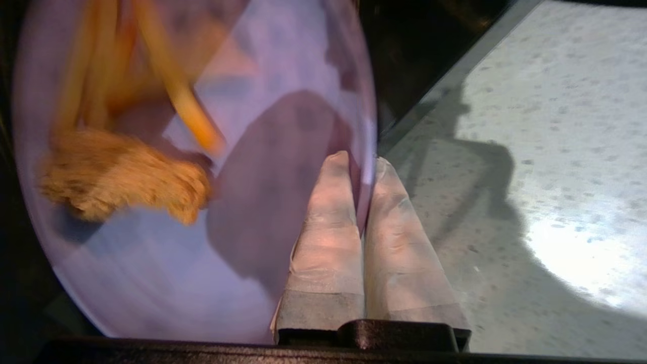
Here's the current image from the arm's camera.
### what is distance of the surface at x=623, y=95 to the camera
Answer in a sentence.
The image puts the surface at x=623, y=95 at a depth of 135 mm.

### how far away is the surface at x=596, y=247 from the camera in this shot
Answer in a sentence.
Relative to the camera, the surface at x=596, y=247 sits at a depth of 145 mm.

### From this vantage point, how far off is the surface at x=554, y=168? Answer in a sentence.
From the viewpoint of this photo, the surface at x=554, y=168 is 147 mm away.

### Tell me the distance between the camera and the surface at x=520, y=158. Answer in a sentence.
The image puts the surface at x=520, y=158 at a depth of 152 mm.

### Can you tell how far the surface at x=216, y=43 is from the camera? Answer in a sentence.
The z-distance from the camera to the surface at x=216, y=43 is 163 mm.

### Find the distance between the surface at x=565, y=108 and the camera. Tell me briefly.
The depth of the surface at x=565, y=108 is 143 mm.

